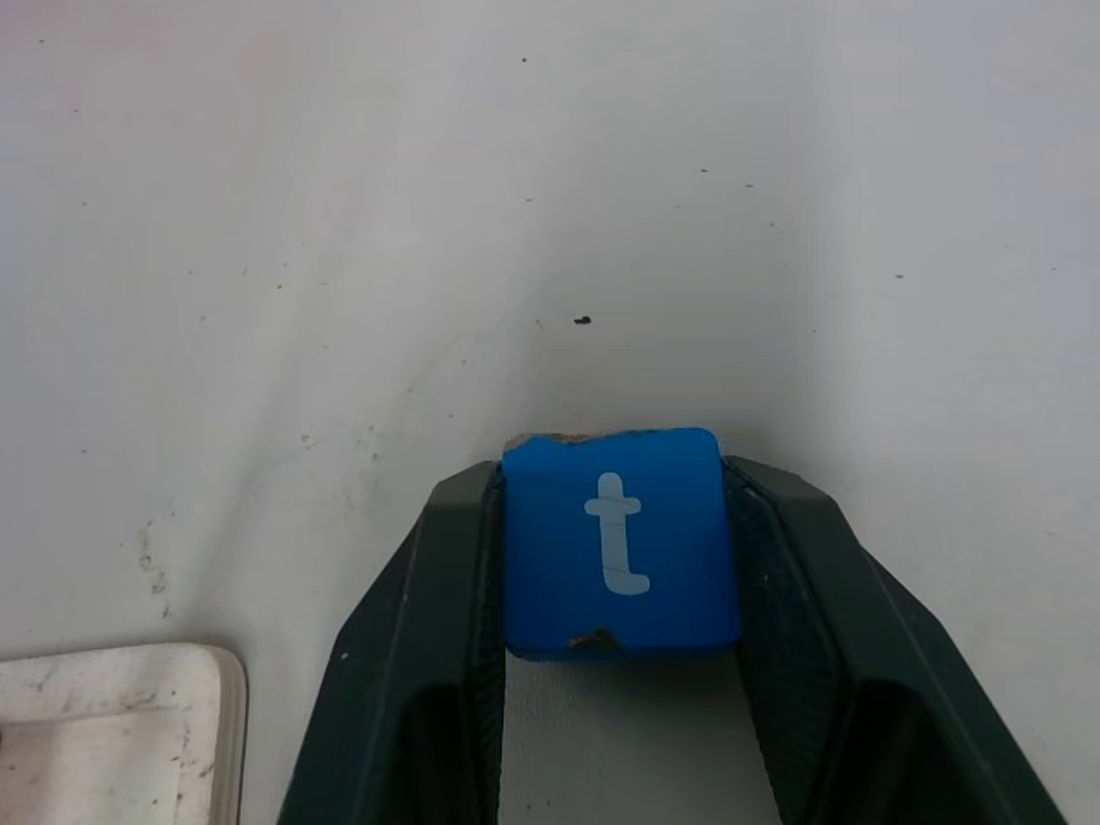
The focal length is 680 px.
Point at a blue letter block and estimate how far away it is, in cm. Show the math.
Location: (619, 542)
Edge pixels: (615, 434), (624, 656)
Size in pixels = √((624 − 615)² + (656 − 434)²) = 222 px
Physical size ≈ 2.8 cm
Distance = focal length × physical size / size in pixels = 680 × 2.8 / 222 = 8.6 cm
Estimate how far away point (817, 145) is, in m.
0.119
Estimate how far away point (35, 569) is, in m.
0.109
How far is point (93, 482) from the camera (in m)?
0.114
